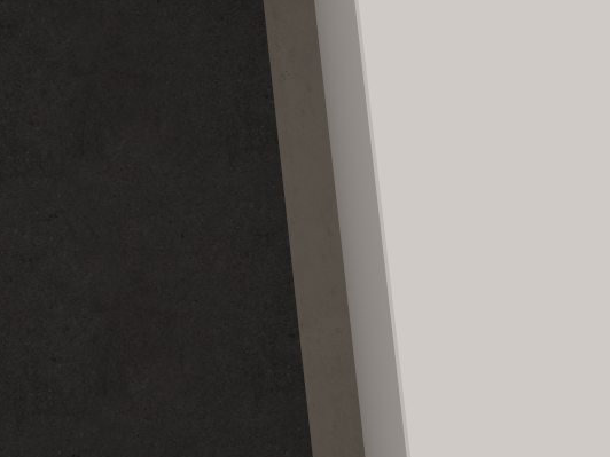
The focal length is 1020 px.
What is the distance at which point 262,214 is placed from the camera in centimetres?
422

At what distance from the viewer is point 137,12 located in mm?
4231

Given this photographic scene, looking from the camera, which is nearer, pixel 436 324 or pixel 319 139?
pixel 436 324

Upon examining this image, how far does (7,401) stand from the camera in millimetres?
4223

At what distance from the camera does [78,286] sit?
4224 mm

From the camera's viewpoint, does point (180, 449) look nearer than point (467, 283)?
No

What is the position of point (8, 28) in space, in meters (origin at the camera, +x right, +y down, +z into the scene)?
(-1.26, -0.85, 4.23)

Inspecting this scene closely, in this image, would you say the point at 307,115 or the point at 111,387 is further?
the point at 111,387

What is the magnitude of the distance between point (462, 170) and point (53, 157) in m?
3.96

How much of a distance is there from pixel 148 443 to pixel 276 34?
1823 millimetres

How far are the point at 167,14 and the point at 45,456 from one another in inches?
75.6

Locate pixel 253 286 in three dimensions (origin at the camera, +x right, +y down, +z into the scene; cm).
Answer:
(-21, 24, 422)

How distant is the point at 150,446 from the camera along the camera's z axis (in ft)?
13.8

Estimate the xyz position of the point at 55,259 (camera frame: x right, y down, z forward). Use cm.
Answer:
(-105, 13, 423)

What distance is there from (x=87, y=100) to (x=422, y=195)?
3949 mm

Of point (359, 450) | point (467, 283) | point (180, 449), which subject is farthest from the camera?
point (180, 449)

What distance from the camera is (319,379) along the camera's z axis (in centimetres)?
342

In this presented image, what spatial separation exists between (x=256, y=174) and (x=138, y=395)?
104 cm

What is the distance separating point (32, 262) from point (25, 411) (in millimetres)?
620

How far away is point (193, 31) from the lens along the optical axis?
167 inches

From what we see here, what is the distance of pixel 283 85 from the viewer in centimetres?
343

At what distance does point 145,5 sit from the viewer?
13.9ft

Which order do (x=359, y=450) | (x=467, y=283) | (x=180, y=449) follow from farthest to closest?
1. (x=180, y=449)
2. (x=359, y=450)
3. (x=467, y=283)
